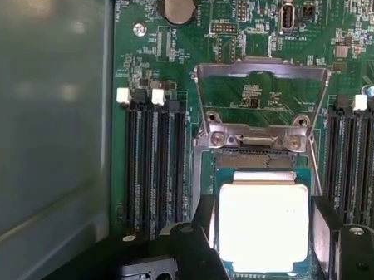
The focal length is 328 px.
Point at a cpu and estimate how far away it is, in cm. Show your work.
Pixel: (263, 229)
Edges: (261, 271), (263, 170)
Size in the image = sqrt((263 - 261)^2 + (271 - 170)^2) = 101 px
Real size: about 4.3 cm
Distance from the camera = focal length * real size / size in the image = 328 * 4.3 / 101 = 14.0 cm
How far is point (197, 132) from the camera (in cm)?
20.2
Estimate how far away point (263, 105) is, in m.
0.20
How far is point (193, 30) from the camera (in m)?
0.20
